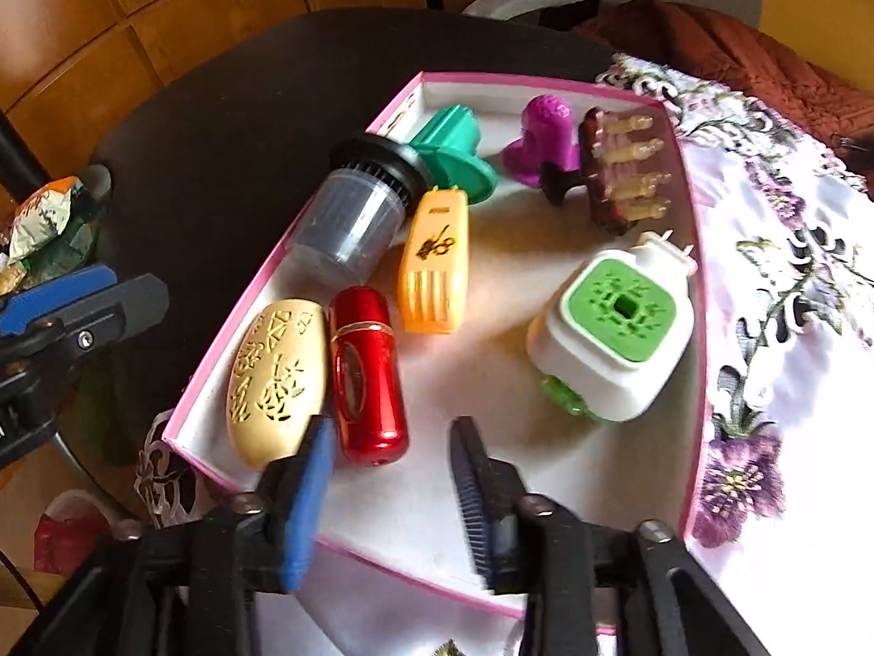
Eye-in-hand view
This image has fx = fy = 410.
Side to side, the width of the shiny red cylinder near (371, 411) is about 2.5 cm.
